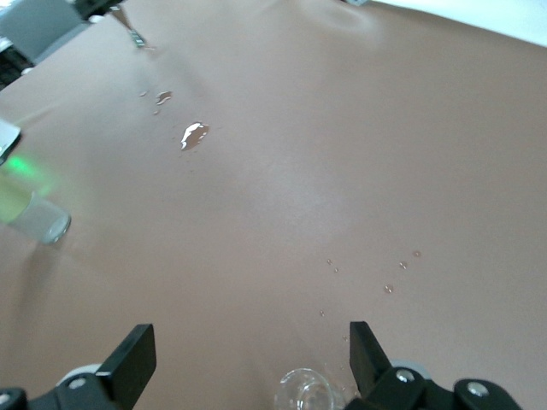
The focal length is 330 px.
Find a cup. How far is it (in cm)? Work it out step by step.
Location: (302, 390)
Edges: (278, 389), (336, 389)
Size in pixels = 336 - 278 = 58 px
Real size ≈ 5.9 cm
Distance from the camera = focal length · real size / size in pixels = 330 · 5.9 / 58 = 33.6 cm
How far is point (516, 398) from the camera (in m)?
0.259
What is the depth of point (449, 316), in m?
0.307
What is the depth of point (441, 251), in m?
0.343
